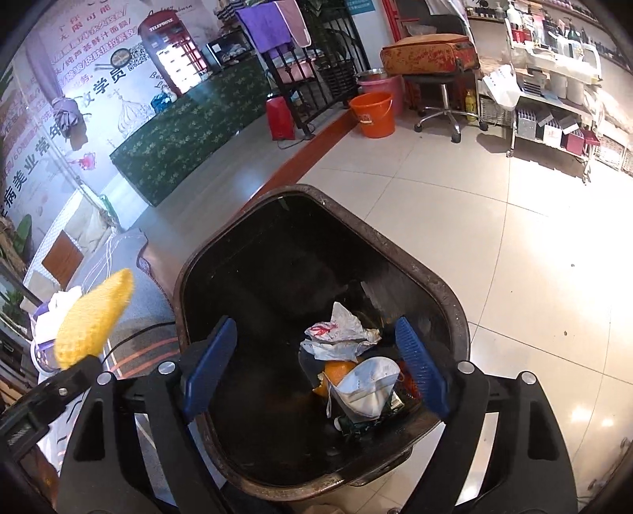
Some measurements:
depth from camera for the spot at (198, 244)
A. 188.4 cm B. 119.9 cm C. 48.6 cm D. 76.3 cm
B.
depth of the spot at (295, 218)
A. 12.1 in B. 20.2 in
A.
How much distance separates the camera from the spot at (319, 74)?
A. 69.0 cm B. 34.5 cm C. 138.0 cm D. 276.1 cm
C.
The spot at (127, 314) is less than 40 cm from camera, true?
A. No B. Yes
B.
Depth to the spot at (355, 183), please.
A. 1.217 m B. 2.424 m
A.
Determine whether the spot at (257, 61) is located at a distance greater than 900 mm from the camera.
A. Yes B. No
A.
